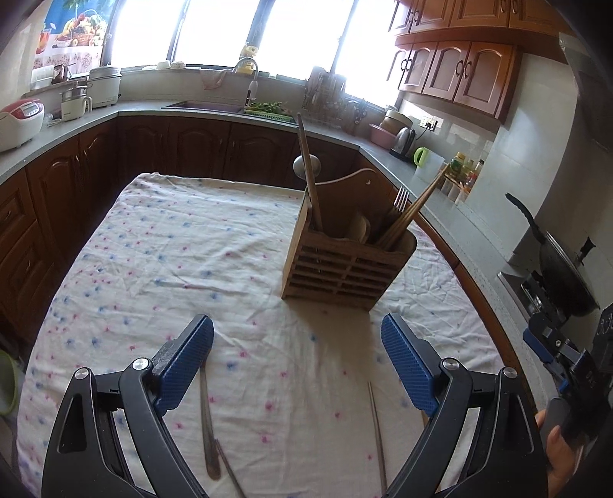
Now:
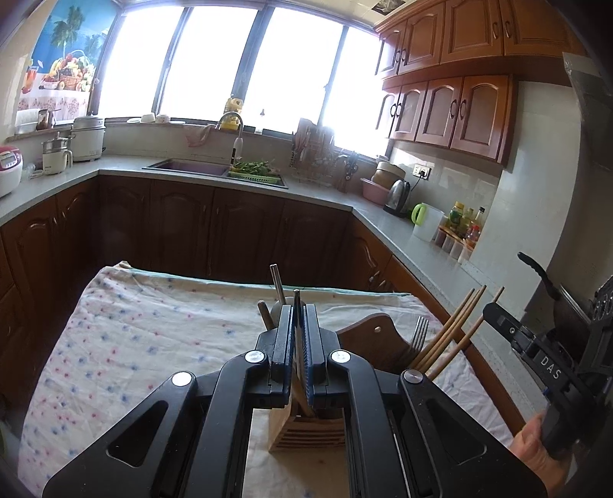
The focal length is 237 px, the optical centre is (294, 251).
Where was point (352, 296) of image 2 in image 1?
hidden
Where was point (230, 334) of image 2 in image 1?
[252, 215]
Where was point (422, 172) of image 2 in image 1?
[428, 124]
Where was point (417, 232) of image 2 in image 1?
[419, 173]
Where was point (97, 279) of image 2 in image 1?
[134, 183]
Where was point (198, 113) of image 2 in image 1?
[213, 60]
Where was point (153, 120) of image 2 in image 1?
[168, 67]
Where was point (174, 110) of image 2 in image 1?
[189, 58]
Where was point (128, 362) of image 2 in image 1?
[165, 233]
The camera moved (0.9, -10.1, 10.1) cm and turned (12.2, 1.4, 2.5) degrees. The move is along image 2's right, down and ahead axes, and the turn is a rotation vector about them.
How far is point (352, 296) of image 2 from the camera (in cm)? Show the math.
Match in image 1: hidden, so can't triangulate
Depth by eye ≈ 52.2 cm
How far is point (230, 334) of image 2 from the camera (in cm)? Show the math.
Match in image 1: (252, 215)
Lens distortion: too large to triangulate
Depth by eye ≈ 35.3 cm
